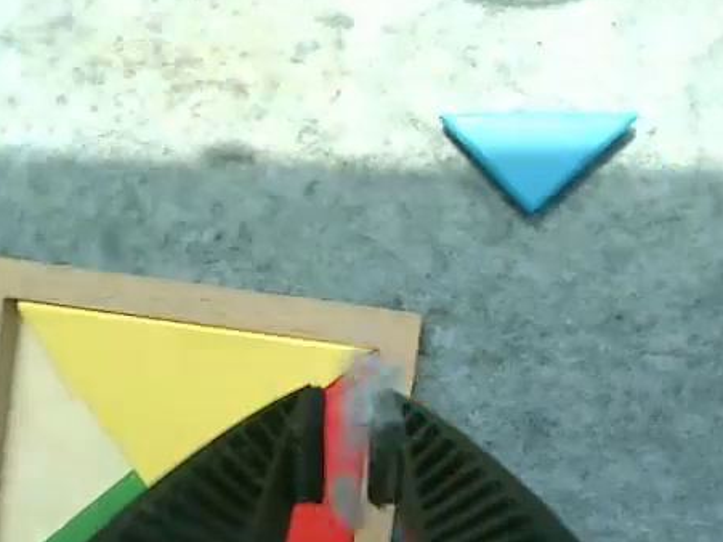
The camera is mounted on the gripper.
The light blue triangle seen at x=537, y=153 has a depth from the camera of 7.0 inches.
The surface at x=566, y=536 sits 3.6 inches from the camera.
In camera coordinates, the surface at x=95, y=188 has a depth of 8.0 inches.
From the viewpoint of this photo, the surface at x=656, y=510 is 7.2 inches away.
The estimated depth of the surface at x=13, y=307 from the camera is 7.8 inches.
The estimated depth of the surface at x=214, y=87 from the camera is 7.8 inches.
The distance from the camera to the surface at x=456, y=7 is 7.5 inches.
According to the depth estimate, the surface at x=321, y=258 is 7.7 inches from the camera.
